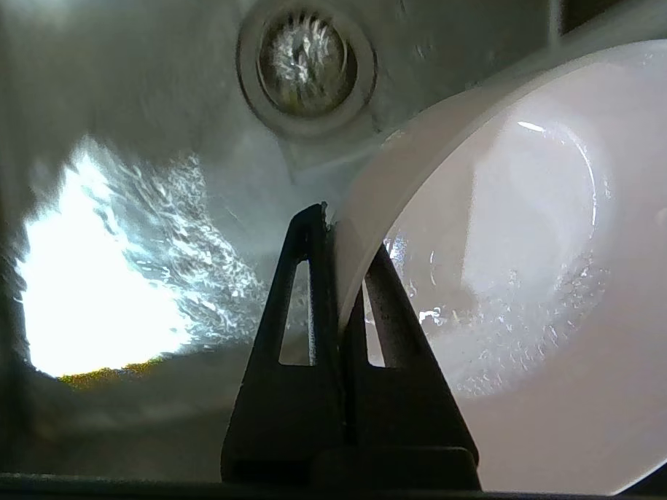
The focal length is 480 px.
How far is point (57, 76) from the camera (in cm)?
32.9
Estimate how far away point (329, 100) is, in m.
0.38
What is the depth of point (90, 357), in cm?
35.5
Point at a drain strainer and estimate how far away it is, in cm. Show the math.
Pixel: (307, 63)
Edge pixels: (250, 13), (354, 116)
Apparent size = √((354 − 250)² + (116 − 13)²) = 146 px
Real size ≈ 11.2 cm
Distance = focal length × real size ÷ apparent size = 480 × 11.2 ÷ 146 = 36.8 cm
